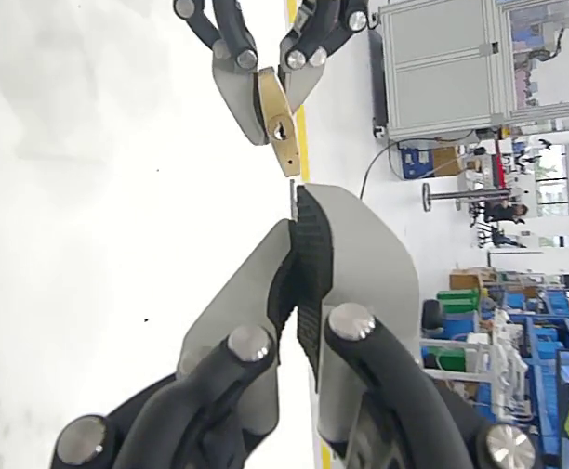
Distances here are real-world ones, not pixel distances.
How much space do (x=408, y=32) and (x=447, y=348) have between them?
240.2cm

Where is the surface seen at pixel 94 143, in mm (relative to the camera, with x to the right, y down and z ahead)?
(-121, -59, 282)

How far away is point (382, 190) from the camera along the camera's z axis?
11.707 ft

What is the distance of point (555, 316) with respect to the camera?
4.680 meters

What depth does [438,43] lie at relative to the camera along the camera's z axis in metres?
3.096

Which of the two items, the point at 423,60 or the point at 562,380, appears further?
the point at 423,60

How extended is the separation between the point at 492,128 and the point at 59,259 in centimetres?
321.7

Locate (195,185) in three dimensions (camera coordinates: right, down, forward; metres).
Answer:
(-0.071, -0.041, 0.372)

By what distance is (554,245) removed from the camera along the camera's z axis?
20.409 feet

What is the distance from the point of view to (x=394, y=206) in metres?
3.847

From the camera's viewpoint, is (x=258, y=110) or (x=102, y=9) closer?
(x=258, y=110)

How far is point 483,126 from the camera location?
295.3 cm

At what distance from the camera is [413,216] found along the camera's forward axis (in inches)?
174.03

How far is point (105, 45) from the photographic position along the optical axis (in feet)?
0.961

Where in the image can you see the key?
[294, 197]

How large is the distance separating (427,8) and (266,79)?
11.459 feet

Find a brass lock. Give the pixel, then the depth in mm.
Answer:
(278,119), 190 mm

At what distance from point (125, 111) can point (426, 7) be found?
11.251ft

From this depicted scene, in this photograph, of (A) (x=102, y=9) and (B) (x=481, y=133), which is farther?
(B) (x=481, y=133)
